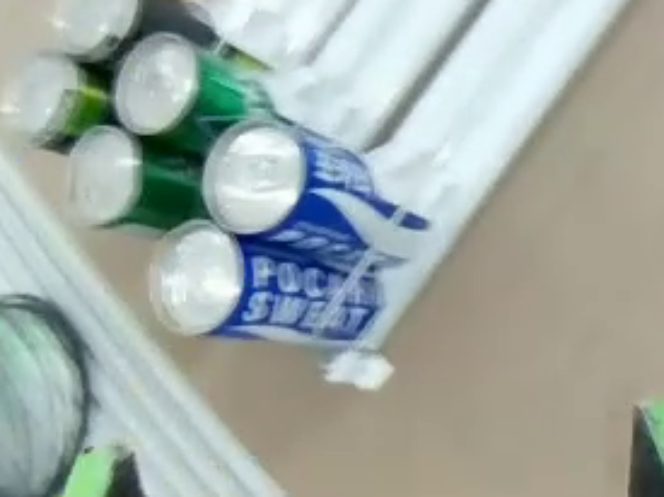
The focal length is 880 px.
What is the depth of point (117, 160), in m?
0.413
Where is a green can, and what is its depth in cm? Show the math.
Location: (179, 95)
Edges: (169, 145), (214, 56)
Size in pixels = √((214 − 169)² + (145 − 56)²) = 100 px
Physical size ≈ 4.8 cm
Depth = focal length × physical size / size in pixels = 880 × 4.8 / 100 = 42.2 cm
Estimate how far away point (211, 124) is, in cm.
42.1
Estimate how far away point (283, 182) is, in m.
0.371
